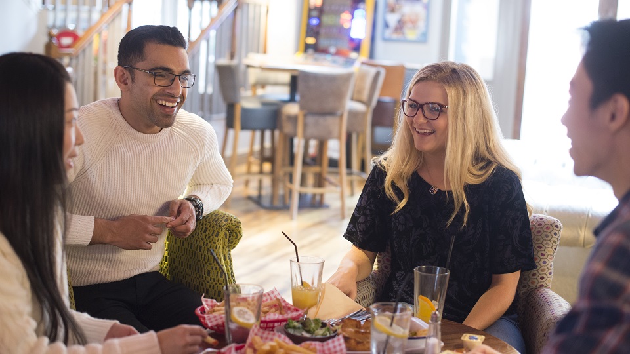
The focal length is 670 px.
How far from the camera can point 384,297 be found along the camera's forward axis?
6.76 ft

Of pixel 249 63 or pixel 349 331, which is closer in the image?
pixel 349 331

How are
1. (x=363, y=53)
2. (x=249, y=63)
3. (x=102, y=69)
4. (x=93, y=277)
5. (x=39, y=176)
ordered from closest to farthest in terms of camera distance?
(x=39, y=176) → (x=93, y=277) → (x=249, y=63) → (x=102, y=69) → (x=363, y=53)

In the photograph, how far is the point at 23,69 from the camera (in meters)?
1.27

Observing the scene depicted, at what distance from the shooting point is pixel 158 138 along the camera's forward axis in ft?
6.79

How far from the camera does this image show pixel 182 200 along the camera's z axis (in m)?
2.04

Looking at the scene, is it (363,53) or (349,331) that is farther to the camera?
(363,53)

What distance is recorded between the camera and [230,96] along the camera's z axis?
5.18 metres

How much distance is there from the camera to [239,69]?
5.17m

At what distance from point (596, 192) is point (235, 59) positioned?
4.38 m

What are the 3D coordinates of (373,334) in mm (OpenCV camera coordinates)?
(111, 298, 1273)

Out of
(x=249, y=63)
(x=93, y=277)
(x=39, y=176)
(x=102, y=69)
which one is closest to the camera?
(x=39, y=176)

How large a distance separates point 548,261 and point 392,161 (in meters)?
0.54

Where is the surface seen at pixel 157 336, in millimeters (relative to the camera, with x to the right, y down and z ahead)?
(-319, 323, 1358)

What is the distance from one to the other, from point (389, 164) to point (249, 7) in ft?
18.7

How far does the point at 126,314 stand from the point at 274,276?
200 centimetres

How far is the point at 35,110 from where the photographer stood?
1253mm

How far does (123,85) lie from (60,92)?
76cm

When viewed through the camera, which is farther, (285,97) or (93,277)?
(285,97)

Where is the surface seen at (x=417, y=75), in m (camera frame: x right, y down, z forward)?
(0.30, -0.30, 2.00)

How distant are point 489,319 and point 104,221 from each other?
1.09 m

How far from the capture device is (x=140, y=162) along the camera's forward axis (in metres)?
2.02

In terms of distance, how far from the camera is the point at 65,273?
152 centimetres
